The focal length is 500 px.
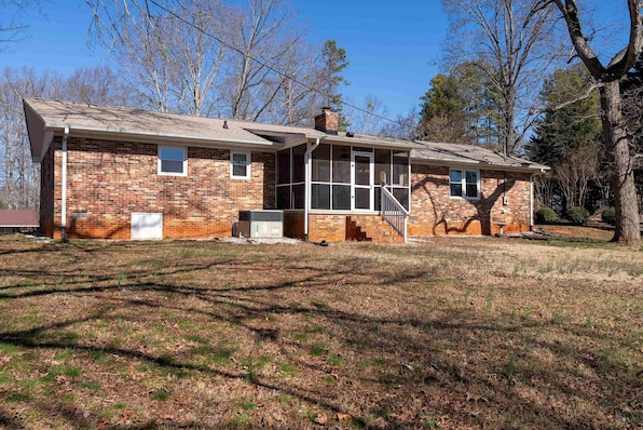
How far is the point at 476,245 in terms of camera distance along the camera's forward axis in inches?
569

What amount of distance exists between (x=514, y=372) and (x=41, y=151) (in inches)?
688

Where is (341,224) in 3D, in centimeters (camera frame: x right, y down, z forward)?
(59, 27, 1465)

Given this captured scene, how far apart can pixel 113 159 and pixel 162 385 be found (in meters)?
10.6

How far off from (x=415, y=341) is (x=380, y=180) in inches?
432

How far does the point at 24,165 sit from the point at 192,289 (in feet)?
118

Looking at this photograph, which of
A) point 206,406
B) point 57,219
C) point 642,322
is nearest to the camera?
point 206,406

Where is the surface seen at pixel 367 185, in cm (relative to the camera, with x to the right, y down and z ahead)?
(142, -92, 1552)

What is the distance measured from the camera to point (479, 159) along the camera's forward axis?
1972 cm

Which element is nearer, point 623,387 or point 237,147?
point 623,387

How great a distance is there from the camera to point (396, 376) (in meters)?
4.31

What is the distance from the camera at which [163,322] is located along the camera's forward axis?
17.0 ft

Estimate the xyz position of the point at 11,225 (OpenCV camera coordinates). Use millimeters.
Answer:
(-17475, 575, 28424)

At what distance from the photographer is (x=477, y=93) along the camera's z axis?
130 ft

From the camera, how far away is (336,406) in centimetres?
373

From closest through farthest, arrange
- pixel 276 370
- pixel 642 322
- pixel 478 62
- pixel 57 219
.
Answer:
pixel 276 370 < pixel 642 322 < pixel 57 219 < pixel 478 62

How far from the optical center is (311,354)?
15.3 feet

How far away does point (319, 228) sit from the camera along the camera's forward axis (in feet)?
46.7

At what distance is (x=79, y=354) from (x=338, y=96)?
117 ft

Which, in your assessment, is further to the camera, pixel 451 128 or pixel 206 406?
pixel 451 128

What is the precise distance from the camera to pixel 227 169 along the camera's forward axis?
14.8 m

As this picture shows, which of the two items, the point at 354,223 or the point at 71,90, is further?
the point at 71,90

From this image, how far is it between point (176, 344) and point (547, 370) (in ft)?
11.2
